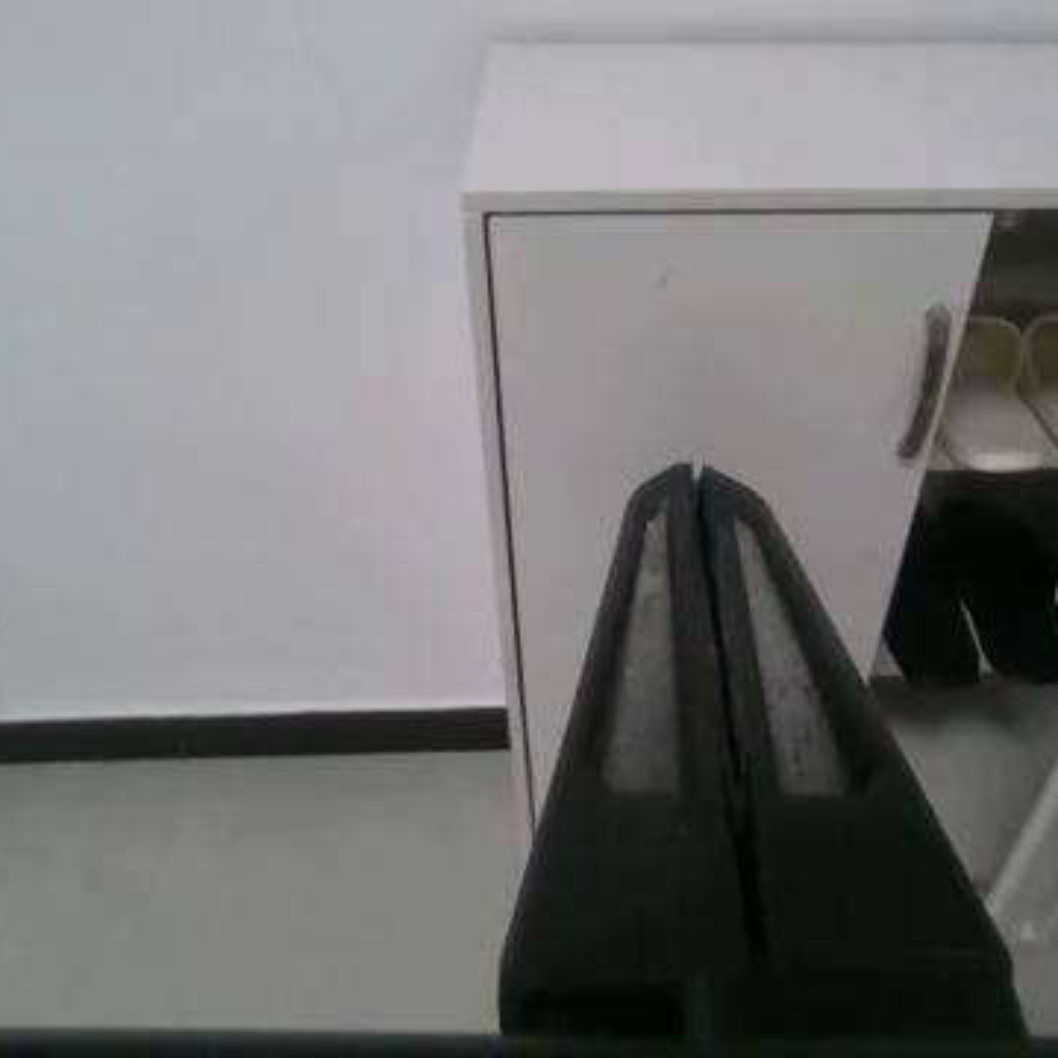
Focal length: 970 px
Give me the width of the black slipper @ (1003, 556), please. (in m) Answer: Maybe 0.089 meters.
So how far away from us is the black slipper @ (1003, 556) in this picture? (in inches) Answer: Around 34.3 inches.
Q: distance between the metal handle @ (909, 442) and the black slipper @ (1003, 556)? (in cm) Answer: roughly 36.7 centimeters
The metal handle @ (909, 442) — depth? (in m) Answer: 0.558 meters from the camera.
